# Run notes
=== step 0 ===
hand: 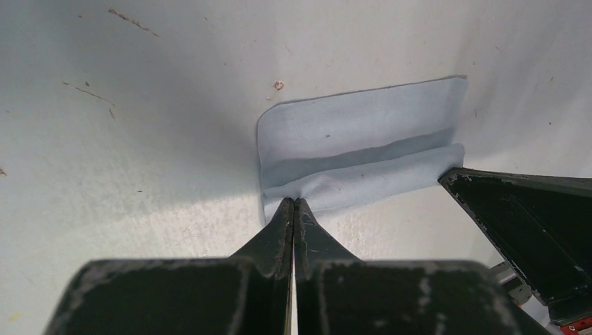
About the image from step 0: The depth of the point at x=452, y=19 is 15 centimetres.
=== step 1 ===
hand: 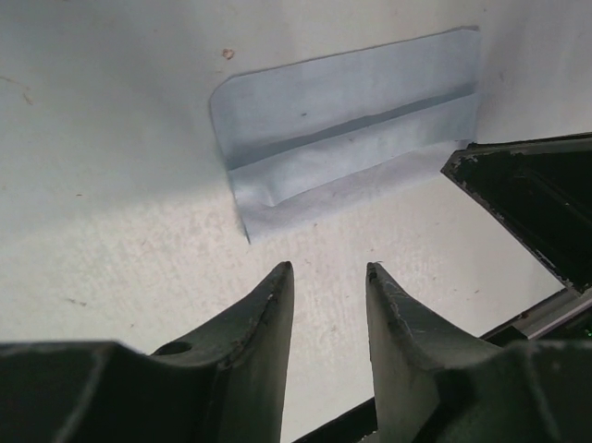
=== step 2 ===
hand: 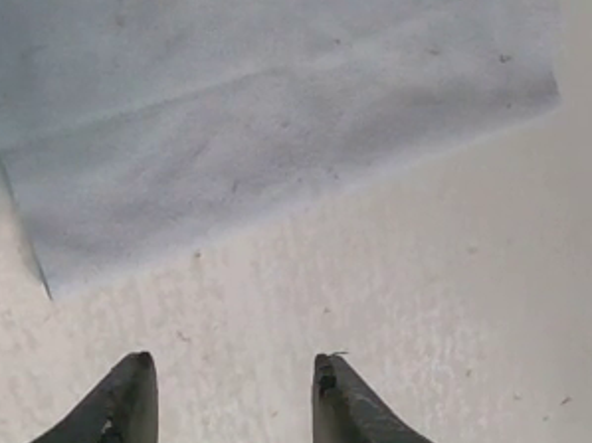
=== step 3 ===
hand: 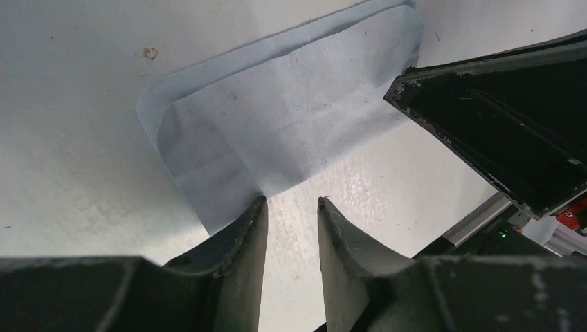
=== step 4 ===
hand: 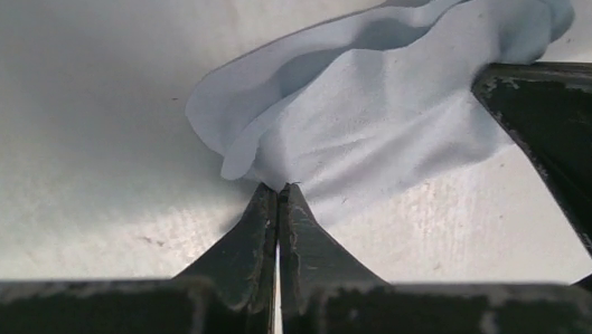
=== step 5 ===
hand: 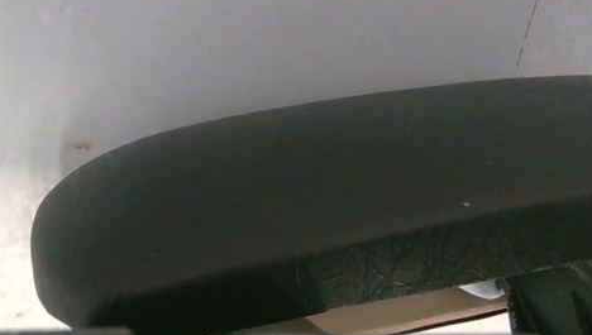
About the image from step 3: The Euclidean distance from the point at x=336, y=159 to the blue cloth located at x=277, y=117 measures 5 centimetres.
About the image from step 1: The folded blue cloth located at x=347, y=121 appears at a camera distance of 18 centimetres.
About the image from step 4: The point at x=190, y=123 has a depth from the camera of 13 centimetres.
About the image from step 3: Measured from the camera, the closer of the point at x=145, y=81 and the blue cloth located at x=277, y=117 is the point at x=145, y=81.
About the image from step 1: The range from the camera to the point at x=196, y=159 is 16 centimetres.
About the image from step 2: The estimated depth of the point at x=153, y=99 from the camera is 17 centimetres.
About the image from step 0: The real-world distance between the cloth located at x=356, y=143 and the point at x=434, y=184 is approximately 7 centimetres.
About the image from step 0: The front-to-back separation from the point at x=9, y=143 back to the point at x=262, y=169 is 5 centimetres.
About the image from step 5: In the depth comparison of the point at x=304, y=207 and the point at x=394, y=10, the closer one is the point at x=304, y=207.
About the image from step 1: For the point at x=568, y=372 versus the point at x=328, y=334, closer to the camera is the point at x=568, y=372.
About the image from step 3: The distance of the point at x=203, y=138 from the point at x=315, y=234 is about 10 centimetres.
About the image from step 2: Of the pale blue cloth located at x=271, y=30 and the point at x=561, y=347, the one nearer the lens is the pale blue cloth located at x=271, y=30.
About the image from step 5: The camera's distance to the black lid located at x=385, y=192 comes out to 8 centimetres.
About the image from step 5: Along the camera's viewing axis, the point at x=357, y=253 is 8 centimetres out.
